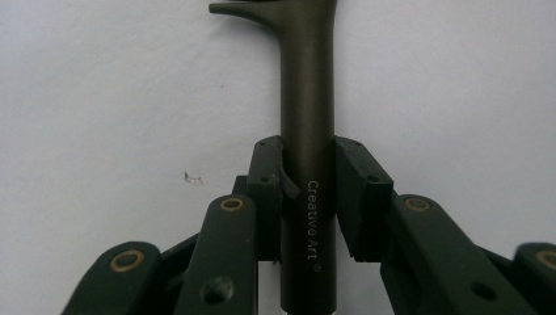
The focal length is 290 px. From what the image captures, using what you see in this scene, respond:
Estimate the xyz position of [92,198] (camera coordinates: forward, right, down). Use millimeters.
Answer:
(108, -71, 16)

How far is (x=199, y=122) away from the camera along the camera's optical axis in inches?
4.33

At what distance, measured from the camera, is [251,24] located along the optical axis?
112mm

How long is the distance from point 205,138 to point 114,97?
39mm

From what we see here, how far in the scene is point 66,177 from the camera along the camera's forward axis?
108 millimetres

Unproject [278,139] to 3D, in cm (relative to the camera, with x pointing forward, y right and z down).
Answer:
(9.3, 0.0, -0.6)

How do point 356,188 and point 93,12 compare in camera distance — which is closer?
point 356,188

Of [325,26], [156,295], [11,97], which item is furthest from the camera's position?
[11,97]

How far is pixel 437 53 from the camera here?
0.365 ft

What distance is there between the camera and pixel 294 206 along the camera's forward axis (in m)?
0.09

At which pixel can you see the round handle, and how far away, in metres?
(307, 97), 0.088 metres

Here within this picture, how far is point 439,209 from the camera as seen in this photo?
69 millimetres

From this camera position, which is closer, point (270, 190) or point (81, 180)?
point (270, 190)

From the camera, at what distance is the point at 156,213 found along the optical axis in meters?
0.11

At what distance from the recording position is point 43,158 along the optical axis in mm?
109

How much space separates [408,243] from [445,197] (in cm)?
6.1

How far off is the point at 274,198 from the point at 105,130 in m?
0.08

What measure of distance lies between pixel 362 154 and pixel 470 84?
65mm
